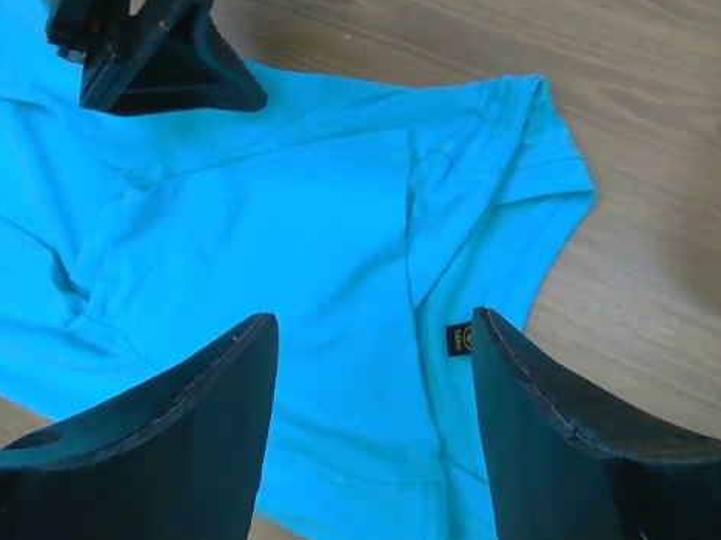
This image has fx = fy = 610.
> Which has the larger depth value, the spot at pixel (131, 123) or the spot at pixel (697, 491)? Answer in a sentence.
Between the spot at pixel (131, 123) and the spot at pixel (697, 491), the one lying at greater depth is the spot at pixel (131, 123).
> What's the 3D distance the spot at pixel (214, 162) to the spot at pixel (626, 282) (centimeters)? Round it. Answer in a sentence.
A straight line from the spot at pixel (214, 162) to the spot at pixel (626, 282) would be 23 cm long.
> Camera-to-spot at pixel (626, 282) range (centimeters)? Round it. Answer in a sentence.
The distance between the lens and the spot at pixel (626, 282) is 29 cm.
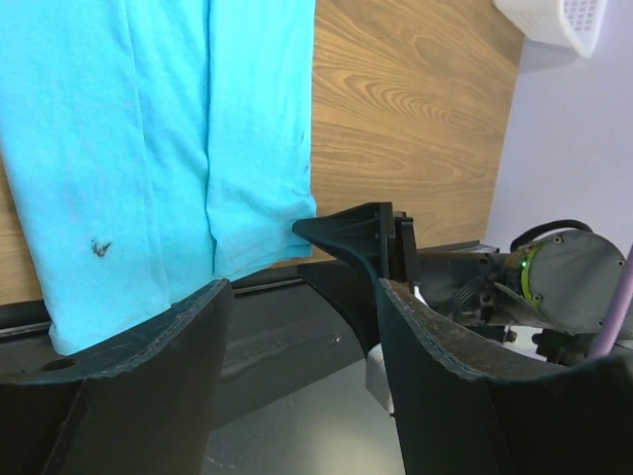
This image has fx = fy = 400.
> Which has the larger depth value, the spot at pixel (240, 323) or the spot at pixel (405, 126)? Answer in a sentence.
Between the spot at pixel (240, 323) and the spot at pixel (405, 126), the one lying at greater depth is the spot at pixel (405, 126).
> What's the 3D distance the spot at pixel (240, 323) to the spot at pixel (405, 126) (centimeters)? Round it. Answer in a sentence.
A straight line from the spot at pixel (240, 323) to the spot at pixel (405, 126) would be 30 cm long.
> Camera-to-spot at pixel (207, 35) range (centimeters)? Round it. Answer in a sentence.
The distance between the lens and the spot at pixel (207, 35) is 28 cm.
